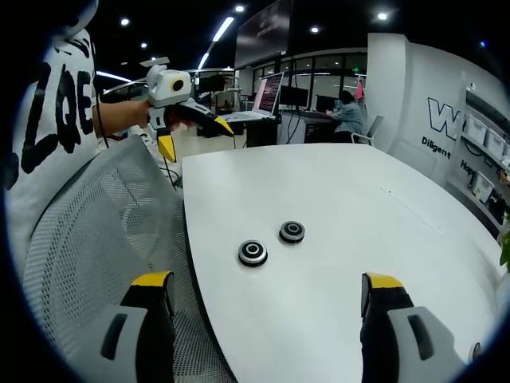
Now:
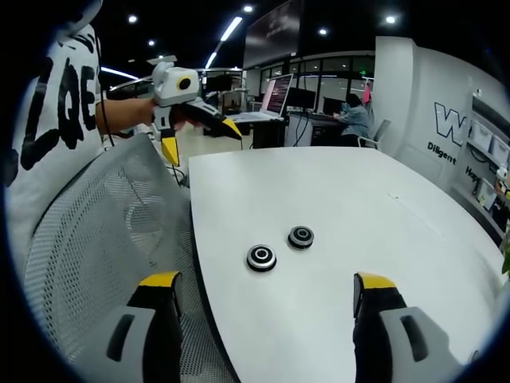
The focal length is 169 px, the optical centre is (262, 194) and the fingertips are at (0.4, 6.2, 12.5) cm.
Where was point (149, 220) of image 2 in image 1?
[144, 221]
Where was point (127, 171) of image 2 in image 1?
[122, 173]
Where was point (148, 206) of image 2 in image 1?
[143, 207]
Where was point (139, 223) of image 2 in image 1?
[134, 224]
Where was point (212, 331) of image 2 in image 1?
[207, 330]
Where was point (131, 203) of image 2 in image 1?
[127, 205]
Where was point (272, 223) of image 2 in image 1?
[263, 220]
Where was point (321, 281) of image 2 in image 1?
[313, 275]
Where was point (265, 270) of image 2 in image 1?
[256, 265]
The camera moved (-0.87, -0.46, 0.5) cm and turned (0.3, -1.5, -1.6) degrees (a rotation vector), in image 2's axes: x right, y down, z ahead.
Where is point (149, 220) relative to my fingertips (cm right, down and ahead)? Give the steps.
Match in image 1: (144, 221)
Lens distortion: too large to triangulate
Depth ~ 21.7 cm
Right of the camera ~ -17.6 cm
Down from the camera ~ 4.0 cm
Offset = (right, down, depth) - fingertips = (-17.6, 4.0, 21.7) - (0.4, 6.2, 12.5) = (-18.0, -2.2, 9.2) cm
Between the fingers? no
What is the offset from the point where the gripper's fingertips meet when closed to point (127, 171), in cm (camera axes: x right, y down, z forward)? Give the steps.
Match in image 1: (122, 173)
Lens distortion: too large to triangulate
Depth ~ 19.8 cm
Right of the camera ~ -21.1 cm
Down from the camera ~ -3.6 cm
Offset = (right, down, depth) - fingertips = (-21.1, -3.6, 19.8) - (0.4, 6.2, 12.5) = (-21.5, -9.8, 7.3) cm
Between the fingers? no
